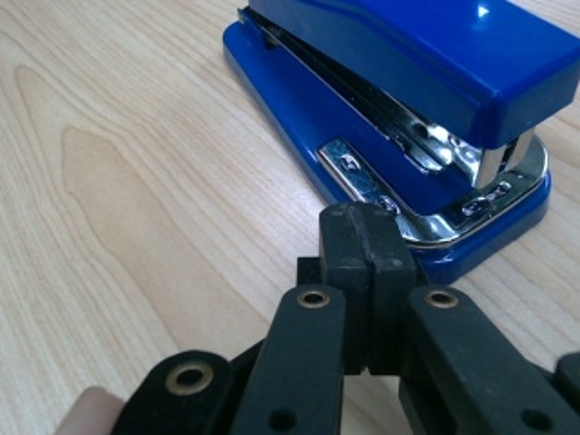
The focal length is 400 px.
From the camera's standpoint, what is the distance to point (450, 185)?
0.106 metres

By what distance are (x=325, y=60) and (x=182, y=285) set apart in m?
0.088

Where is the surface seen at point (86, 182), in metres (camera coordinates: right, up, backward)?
(-0.073, 0.013, -0.148)

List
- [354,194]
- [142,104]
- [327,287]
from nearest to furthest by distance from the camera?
1. [327,287]
2. [354,194]
3. [142,104]

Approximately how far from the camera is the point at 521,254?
0.105 metres

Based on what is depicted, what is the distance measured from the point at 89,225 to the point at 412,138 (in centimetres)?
10.9

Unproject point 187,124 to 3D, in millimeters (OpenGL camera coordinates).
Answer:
(-39, 36, -155)

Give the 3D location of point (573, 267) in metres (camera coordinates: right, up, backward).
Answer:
(0.077, -0.014, -0.100)

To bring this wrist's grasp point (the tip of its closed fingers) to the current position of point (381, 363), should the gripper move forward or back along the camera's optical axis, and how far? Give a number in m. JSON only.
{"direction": "back", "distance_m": 0.035}

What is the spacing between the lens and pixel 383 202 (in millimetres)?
96

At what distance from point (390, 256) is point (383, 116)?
2.34 inches

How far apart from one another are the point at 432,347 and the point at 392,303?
1.5cm

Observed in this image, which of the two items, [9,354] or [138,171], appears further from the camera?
[138,171]

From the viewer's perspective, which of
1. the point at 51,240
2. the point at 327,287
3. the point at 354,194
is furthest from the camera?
the point at 51,240

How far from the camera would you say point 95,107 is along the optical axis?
6.67 inches

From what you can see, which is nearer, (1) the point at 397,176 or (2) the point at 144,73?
(1) the point at 397,176

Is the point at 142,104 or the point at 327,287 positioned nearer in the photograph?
the point at 327,287

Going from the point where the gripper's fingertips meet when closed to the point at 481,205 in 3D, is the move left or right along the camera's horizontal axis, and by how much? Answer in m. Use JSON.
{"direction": "right", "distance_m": 0.033}

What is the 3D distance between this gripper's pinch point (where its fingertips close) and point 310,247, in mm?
14

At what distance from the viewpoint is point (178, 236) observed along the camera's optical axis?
0.421ft

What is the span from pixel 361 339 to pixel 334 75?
91 millimetres

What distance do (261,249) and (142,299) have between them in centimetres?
3.8

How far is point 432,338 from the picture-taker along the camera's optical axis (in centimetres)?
6.0

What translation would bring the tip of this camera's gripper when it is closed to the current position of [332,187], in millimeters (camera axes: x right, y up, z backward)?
(-5, 16, -8)

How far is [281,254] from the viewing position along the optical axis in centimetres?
11.8

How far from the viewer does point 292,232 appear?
121 millimetres

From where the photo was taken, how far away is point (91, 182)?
0.148 m
